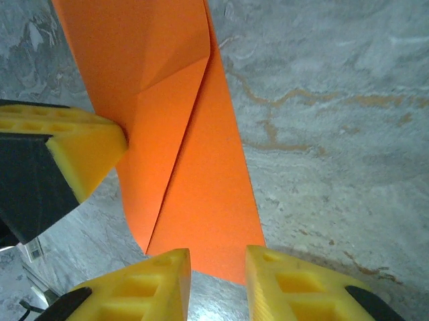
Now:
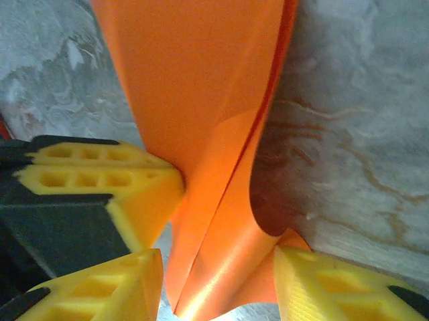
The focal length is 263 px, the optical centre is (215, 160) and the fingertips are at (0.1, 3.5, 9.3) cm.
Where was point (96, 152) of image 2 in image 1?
[45, 111]
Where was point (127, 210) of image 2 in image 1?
[67, 150]
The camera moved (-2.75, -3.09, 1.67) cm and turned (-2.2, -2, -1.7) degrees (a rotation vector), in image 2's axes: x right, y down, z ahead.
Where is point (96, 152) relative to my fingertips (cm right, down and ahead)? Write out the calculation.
Same point in image 1: (45, 111)
Lens distortion: small
With the camera's turn undone = (45, 111) rotated by (2.2, 2, 1.7) degrees = (58, 97)
Disparity in y = 97 - 152 = -55 px
Pixels from centre = 97 - 160 = -63 px
Depth = (focal length * move down - pixels from centre * move ahead) / disparity = (263 * (-3.09) - (-63) * 1.67) / (-55) = (-812.67 - (-105.21)) / (-55) = -707.46 / (-55) = 12.9 cm
Right of the camera = (x - centre x) * depth / focal length = (96 - 215) * 12.9 / 263 = -5.8 cm
Down from the camera = (y - centre y) * depth / focal length = (152 - 160) * 12.9 / 263 = -0.4 cm
Offset = (right, down, depth) - fingertips = (-5.8, -0.4, 12.9) - (0.1, 3.5, 9.3) = (-5.9, -3.9, 3.6) cm
Between the fingers? no
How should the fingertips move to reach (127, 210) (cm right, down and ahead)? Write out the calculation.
Same point in image 1: (67, 150)
Lens distortion: small
With the camera's turn undone = (67, 150) rotated by (2.2, 2, 1.7) degrees = (79, 136)
Disparity in y = 136 - 210 = -74 px
Pixels from centre = 136 - 160 = -24 px
Depth = (focal length * move down - pixels from centre * move ahead) / disparity = (263 * (-3.09) - (-24) * 1.67) / (-74) = (-812.67 - (-40.08)) / (-74) = -772.59 / (-74) = 10.4 cm
Right of the camera = (x - centre x) * depth / focal length = (127 - 215) * 10.4 / 263 = -3.5 cm
Down from the camera = (y - centre y) * depth / focal length = (210 - 160) * 10.4 / 263 = 2.0 cm
Offset = (right, down, depth) - fingertips = (-3.5, 2.0, 10.4) - (0.1, 3.5, 9.3) = (-3.6, -1.5, 1.1) cm
Between the fingers? no
